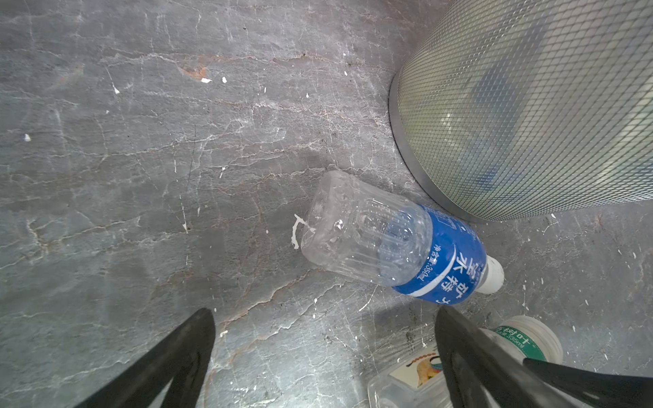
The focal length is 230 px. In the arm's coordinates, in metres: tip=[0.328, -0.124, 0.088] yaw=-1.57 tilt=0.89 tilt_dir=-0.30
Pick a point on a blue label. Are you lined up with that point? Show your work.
Blue label: pixel (447, 278)
Where the gripper would land if lowered vertically: (286, 310)
Error right in the picture ≈ 0.093 m
Error up in the picture ≈ 0.019 m
Picture right, in the arm's axes = (cos(yaw), sin(yaw)) = (cos(-1.57), sin(-1.57)) = (0.001, -1.000)
Picture up, in the arm's axes = (-sin(yaw), cos(yaw)) = (1.000, 0.001)
Move = error right * picture right + error up * picture up = 0.093 * (0.001, -1.000) + 0.019 * (1.000, 0.001) = (0.019, -0.093) m
Goal = tip + move = (0.328, -0.124) + (0.019, -0.093) = (0.347, -0.217) m
Distance to move = sqrt(0.019^2 + (-0.093)^2) = 0.095 m
Lined up (within 0.02 m)? 0.095 >= 0.02, so no
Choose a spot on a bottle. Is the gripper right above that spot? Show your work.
Bottle: pixel (413, 265)
Where the gripper would land if lowered vertically: (286, 310)
Error right in the picture ≈ 0.070 m
Error up in the picture ≈ 0.026 m
Picture right, in the arm's axes = (cos(yaw), sin(yaw)) = (cos(-1.57), sin(-1.57)) = (0.001, -1.000)
Picture up, in the arm's axes = (-sin(yaw), cos(yaw)) = (1.000, 0.001)
Move = error right * picture right + error up * picture up = 0.070 * (0.001, -1.000) + 0.026 * (1.000, 0.001) = (0.026, -0.070) m
Goal = tip + move = (0.328, -0.124) + (0.026, -0.070) = (0.354, -0.194) m
Distance to move = sqrt(0.026^2 + (-0.070)^2) = 0.075 m
Lined up (within 0.02 m)? 0.075 >= 0.02, so no
